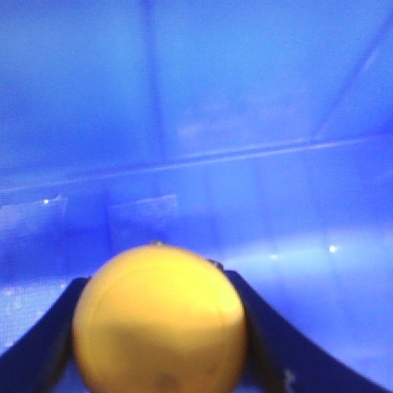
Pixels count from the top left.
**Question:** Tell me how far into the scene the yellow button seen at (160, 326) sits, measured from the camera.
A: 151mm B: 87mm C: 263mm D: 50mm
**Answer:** B

